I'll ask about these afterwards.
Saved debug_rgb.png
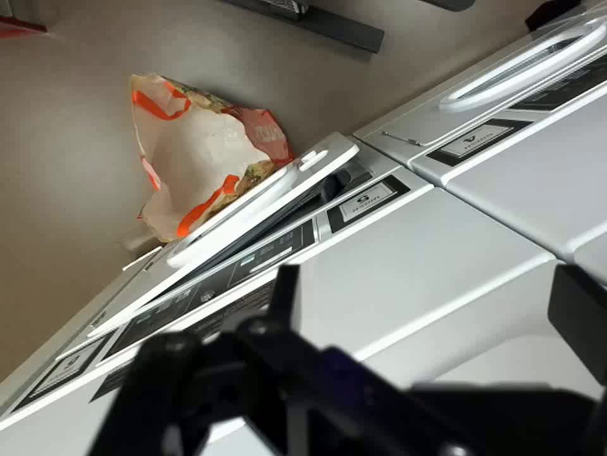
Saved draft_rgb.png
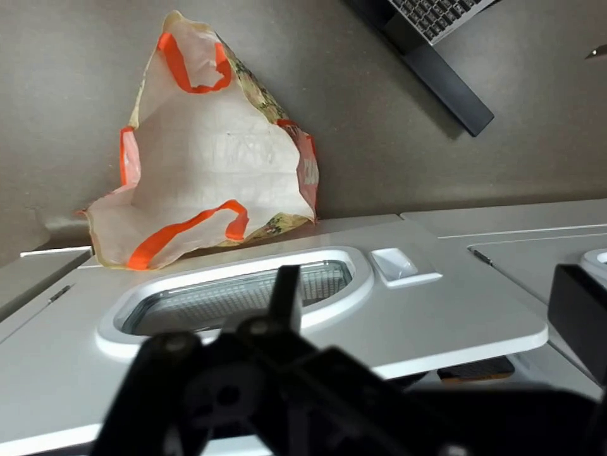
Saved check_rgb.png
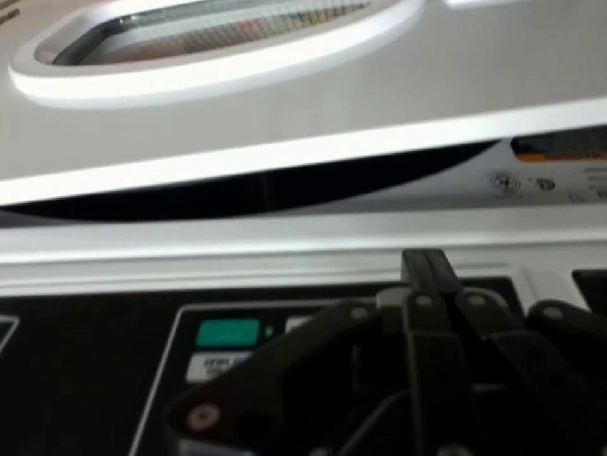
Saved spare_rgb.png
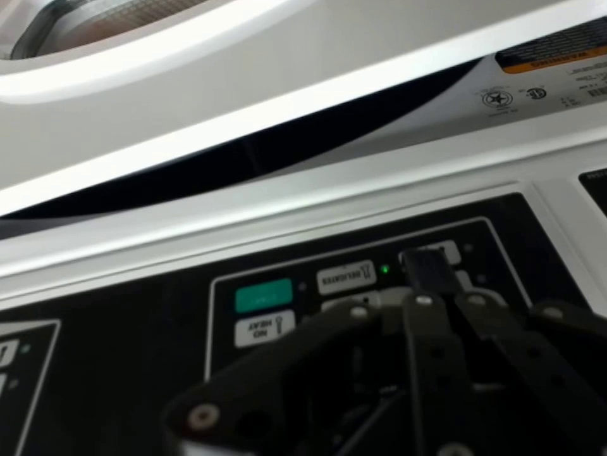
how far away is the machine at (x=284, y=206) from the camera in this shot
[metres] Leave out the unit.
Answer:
0.22
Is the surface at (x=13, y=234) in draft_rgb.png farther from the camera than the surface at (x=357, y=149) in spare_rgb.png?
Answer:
Yes.
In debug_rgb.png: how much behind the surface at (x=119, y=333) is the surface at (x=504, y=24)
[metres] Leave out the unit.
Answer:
0.78
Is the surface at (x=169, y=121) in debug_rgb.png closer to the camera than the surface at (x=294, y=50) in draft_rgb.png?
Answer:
No.
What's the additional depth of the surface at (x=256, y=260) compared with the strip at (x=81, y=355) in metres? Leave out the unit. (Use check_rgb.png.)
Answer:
0.03
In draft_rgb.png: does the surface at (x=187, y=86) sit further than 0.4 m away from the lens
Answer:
Yes.
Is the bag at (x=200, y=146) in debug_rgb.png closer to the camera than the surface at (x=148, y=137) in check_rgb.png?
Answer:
No.
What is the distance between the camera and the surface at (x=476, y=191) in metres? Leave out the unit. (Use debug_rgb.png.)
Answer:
0.47
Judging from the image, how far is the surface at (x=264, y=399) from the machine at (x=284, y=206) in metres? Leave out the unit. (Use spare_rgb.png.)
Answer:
0.14
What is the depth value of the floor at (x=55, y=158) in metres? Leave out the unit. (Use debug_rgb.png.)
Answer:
1.61
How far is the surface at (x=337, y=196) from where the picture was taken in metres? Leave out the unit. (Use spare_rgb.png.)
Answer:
0.22
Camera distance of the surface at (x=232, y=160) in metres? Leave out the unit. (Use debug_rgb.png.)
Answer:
1.60
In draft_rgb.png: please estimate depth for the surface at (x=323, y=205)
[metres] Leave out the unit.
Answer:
1.23
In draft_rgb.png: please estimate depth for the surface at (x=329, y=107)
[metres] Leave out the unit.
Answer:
1.16
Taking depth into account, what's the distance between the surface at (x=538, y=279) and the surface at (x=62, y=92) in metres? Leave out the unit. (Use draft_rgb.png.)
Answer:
1.10
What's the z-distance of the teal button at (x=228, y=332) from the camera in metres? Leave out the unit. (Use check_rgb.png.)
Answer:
0.19
